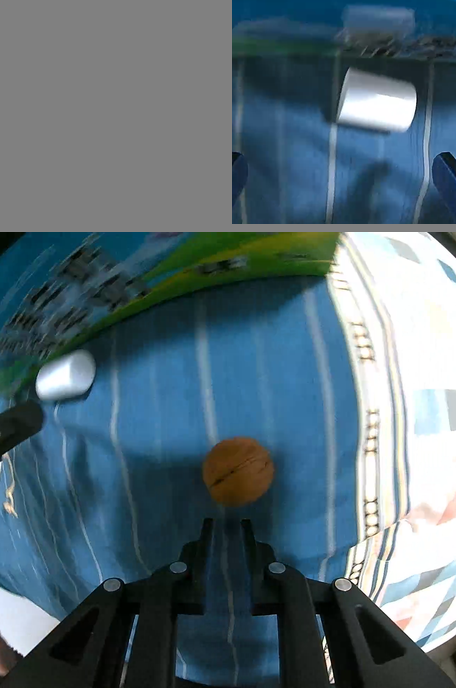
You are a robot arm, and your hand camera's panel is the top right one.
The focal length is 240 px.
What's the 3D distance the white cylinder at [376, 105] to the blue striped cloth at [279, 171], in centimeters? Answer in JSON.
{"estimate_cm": 7.9}
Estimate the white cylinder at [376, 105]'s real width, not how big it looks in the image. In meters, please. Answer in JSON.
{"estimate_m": 0.045}
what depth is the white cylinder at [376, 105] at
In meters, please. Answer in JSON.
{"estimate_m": 0.133}
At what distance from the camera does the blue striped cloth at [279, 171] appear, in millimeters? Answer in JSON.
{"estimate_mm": 150}
